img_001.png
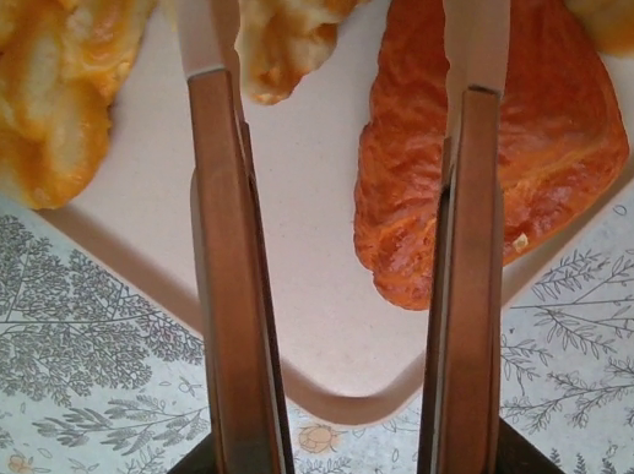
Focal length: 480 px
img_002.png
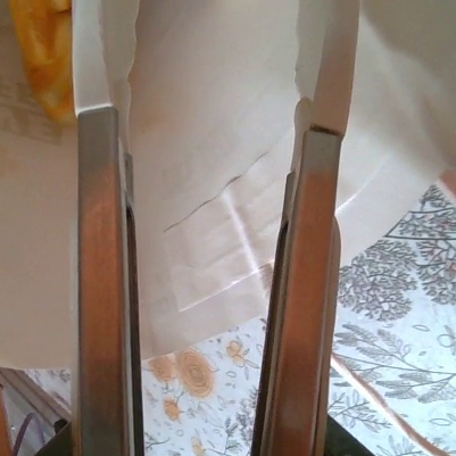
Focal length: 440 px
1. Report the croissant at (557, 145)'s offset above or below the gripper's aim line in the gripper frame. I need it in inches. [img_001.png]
up by 1.6
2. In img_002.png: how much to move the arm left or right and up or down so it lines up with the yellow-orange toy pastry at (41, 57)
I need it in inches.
left by 2.9 and up by 2.8
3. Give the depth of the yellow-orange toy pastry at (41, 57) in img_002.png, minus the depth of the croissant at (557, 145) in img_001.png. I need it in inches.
2.6
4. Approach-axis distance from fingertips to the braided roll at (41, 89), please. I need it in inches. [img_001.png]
4.7
